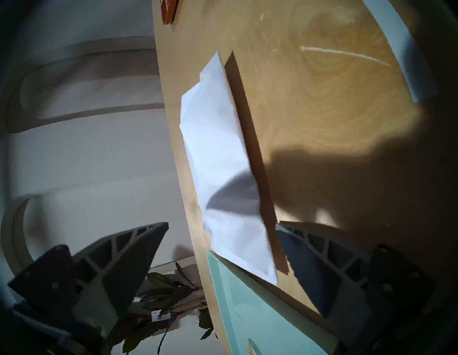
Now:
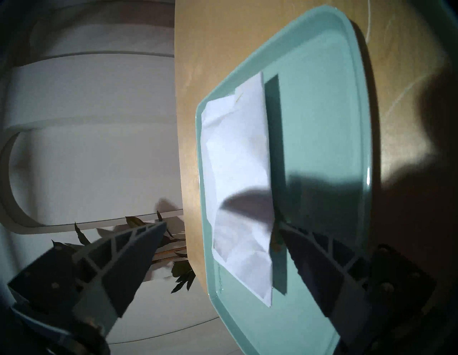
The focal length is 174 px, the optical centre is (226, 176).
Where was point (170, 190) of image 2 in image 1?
[184, 236]
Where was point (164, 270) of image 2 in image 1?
[190, 317]
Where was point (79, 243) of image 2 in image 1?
hidden
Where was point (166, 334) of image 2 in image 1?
out of view
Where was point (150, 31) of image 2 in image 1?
[141, 82]
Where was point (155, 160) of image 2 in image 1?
[165, 209]
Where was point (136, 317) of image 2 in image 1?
out of view
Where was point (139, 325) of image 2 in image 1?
out of view
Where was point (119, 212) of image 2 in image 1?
hidden
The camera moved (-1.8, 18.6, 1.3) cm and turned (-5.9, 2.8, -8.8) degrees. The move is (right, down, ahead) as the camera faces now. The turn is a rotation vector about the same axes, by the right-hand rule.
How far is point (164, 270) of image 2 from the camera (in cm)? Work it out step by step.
Match in image 1: (190, 317)
Lens distortion: too large to triangulate
Depth by eye ≈ 135.7 cm
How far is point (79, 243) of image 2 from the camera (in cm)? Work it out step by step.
Match in image 1: hidden, so can't triangulate
Depth by eye ≈ 106.7 cm
